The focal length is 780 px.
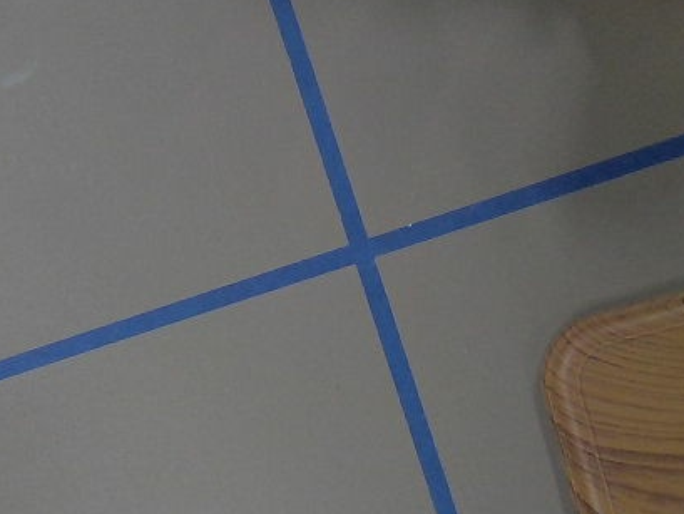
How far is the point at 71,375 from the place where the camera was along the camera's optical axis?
394mm

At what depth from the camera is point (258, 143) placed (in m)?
0.395

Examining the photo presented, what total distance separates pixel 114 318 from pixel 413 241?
0.158m

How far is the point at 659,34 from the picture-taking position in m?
0.391

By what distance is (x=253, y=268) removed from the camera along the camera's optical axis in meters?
0.393

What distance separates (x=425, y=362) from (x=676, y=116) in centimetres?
16.9

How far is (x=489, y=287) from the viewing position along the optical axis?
1.276 ft

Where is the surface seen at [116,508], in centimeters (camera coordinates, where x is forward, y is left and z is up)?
(39.1, 11.8, -13.1)

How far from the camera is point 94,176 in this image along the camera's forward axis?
0.397 metres

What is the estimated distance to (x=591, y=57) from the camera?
0.391 meters

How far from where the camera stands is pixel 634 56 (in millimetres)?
391

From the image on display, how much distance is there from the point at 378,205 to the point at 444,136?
0.046 metres

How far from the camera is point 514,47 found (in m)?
0.392

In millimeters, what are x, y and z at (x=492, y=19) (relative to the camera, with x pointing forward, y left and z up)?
(393, -73, 115)

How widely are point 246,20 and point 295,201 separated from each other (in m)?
0.093

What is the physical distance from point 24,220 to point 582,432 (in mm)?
299

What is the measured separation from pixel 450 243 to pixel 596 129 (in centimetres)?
8.9

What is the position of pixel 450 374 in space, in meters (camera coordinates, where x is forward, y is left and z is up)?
(0.388, -0.054, -0.059)
